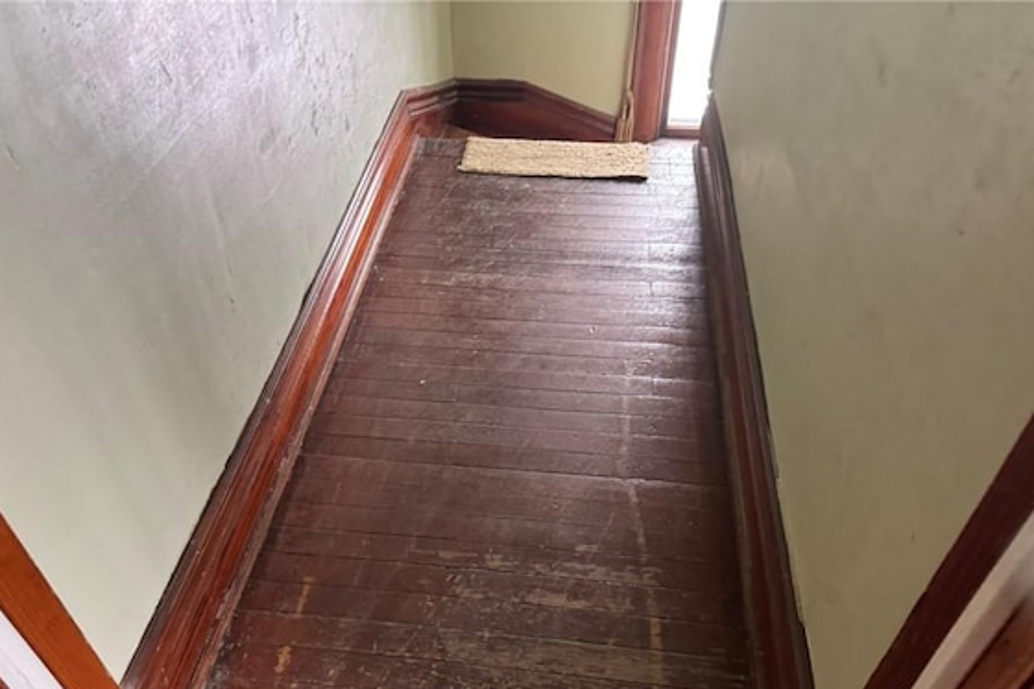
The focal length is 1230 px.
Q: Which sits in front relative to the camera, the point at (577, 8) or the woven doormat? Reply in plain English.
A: The woven doormat is closest.
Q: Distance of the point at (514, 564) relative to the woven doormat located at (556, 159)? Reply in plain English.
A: Around 1.92 m.
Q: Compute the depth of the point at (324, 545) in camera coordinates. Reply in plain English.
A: Its depth is about 3.12 m.
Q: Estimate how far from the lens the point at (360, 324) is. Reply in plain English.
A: 3.73 m from the camera.
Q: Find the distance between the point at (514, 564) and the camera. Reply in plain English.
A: I'd estimate 3.05 m.
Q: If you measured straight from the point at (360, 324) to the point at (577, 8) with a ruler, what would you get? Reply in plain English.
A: The distance is about 2.39 m.
